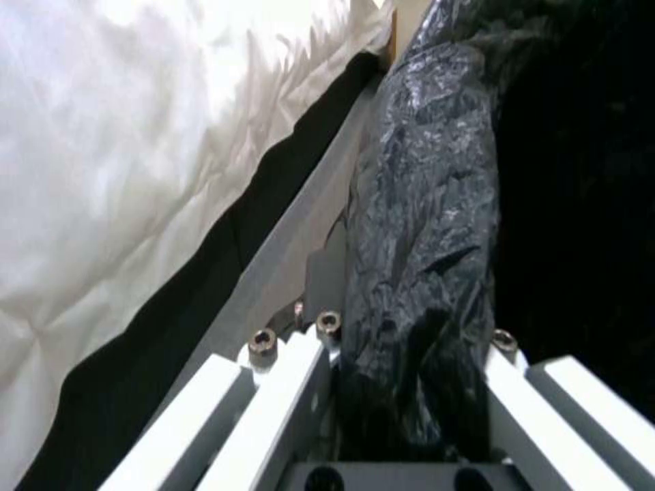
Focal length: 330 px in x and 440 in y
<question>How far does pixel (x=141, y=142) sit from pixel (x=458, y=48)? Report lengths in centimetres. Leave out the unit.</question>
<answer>21.5</answer>
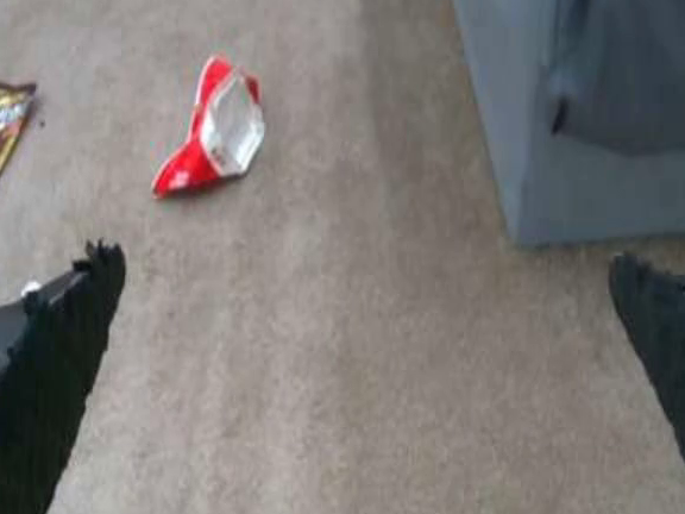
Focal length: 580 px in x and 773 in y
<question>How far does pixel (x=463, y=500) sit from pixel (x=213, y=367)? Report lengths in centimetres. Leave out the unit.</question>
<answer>24.3</answer>
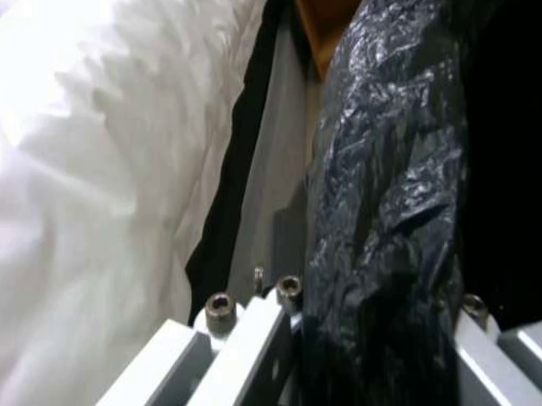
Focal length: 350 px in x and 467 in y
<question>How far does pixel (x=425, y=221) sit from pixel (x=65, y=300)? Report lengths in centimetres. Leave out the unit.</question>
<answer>27.0</answer>
